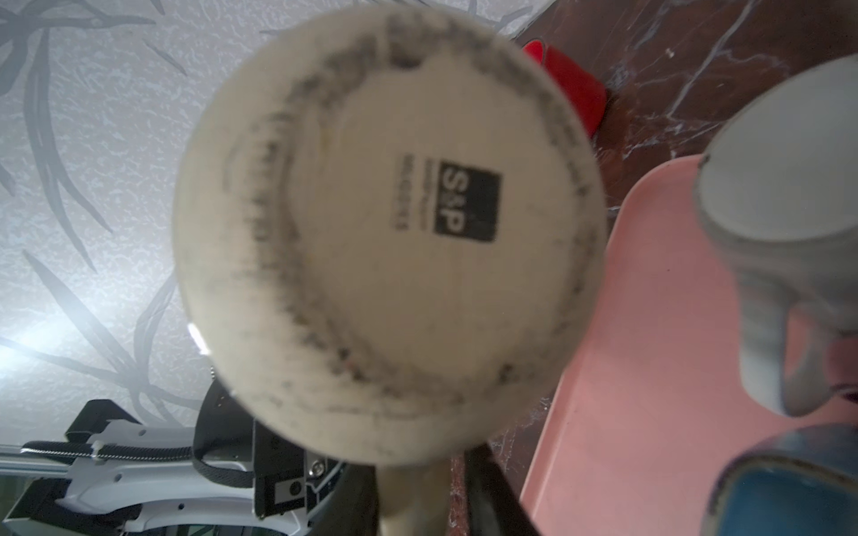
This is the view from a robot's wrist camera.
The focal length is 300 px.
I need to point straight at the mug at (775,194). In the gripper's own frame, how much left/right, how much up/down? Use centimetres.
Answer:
10.9 to the right, then 6.6 up
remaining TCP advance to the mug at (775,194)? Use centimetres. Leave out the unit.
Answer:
2.8
